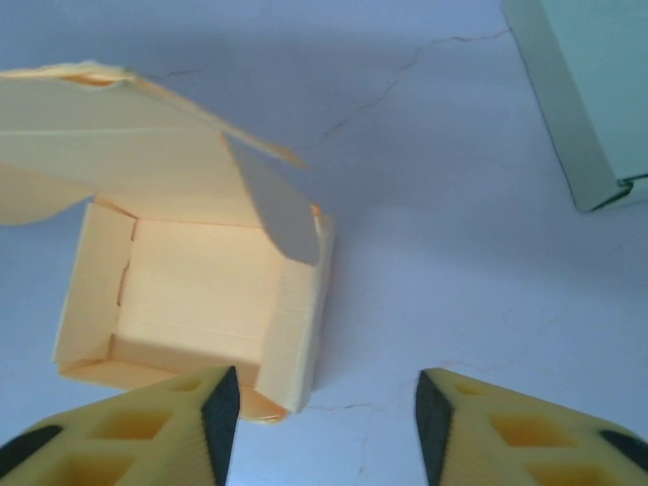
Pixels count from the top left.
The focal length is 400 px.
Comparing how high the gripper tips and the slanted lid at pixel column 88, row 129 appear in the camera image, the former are lower.
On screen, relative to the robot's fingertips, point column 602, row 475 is lower.
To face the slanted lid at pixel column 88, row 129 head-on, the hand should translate 7.9 cm left and 4.7 cm up.
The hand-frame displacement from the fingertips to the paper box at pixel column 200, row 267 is 8.4 cm left, 6.2 cm down and 16.0 cm forward.
